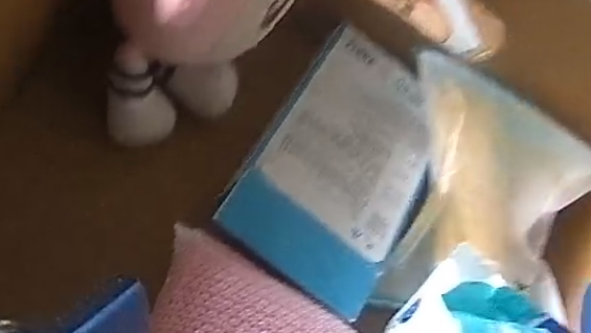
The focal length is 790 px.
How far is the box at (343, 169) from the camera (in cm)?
33.7
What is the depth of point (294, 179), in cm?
30.8
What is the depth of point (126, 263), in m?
0.273
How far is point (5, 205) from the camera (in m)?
0.261
